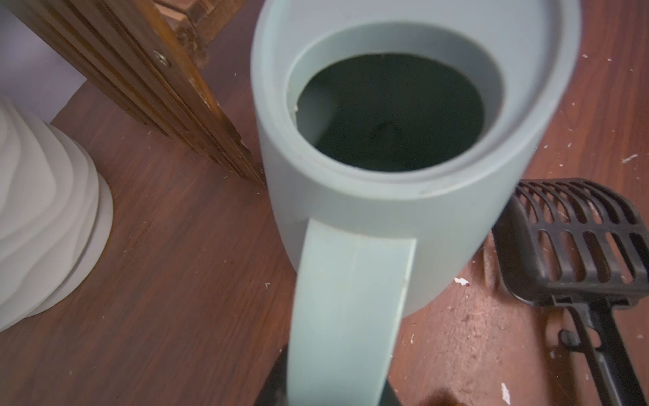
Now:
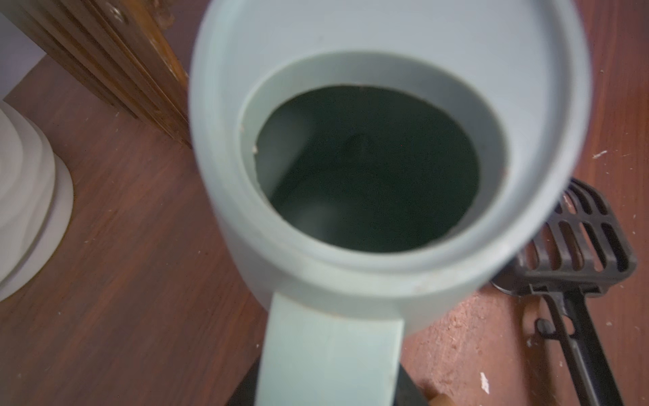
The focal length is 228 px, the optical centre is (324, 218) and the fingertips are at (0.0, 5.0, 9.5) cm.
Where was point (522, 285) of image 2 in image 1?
[544, 295]
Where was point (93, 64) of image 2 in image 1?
[133, 92]
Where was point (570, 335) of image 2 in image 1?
[596, 348]
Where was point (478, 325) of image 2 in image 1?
[498, 335]
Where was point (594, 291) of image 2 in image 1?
[622, 303]
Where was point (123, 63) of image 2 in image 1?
[161, 92]
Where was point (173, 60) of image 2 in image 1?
[208, 94]
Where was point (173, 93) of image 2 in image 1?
[205, 120]
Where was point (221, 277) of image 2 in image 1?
[246, 285]
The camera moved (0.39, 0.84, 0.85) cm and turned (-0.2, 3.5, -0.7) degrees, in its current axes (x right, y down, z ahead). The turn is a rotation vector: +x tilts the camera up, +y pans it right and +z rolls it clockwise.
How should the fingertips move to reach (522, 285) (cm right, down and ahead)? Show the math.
Same point in image 1: (544, 295)
Lens distortion: small
Corrected for the turn = (544, 295) rotated by (0.2, -3.5, 0.7) degrees = (517, 292)
Disparity in y = 292 - 285 = 7 px, too small to triangulate
Estimated depth ≈ 17.0 cm
Right of the camera ≈ 14.8 cm
Down from the camera ≈ 4.6 cm
Offset = (right, down, depth) - fingertips = (14.8, 4.6, 17.0) - (0.0, 5.0, 9.5) = (14.8, -0.4, 7.5) cm
Between the fingers? no
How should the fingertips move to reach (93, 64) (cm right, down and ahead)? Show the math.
Same point in image 1: (133, 92)
Lens distortion: small
Corrected for the turn = (133, 92) rotated by (0.2, -3.5, 0.7) degrees = (109, 81)
Disparity in y = 81 - 64 = 17 px
Pixels from centre = 81 - 218 = -137 px
Depth = (focal length × move down - pixels from centre × move ahead) / disparity = (228 × 0.84 - (-137) × 0.85) / 17 = (191.52 - (-116.45)) / 17 = 307.97 / 17 = 18.1 cm
Right of the camera ≈ -18.3 cm
Down from the camera ≈ -11.5 cm
Offset = (right, down, depth) - fingertips = (-18.3, -11.5, 18.1) - (0.0, 5.0, 9.5) = (-18.3, -16.5, 8.6) cm
Between the fingers? no
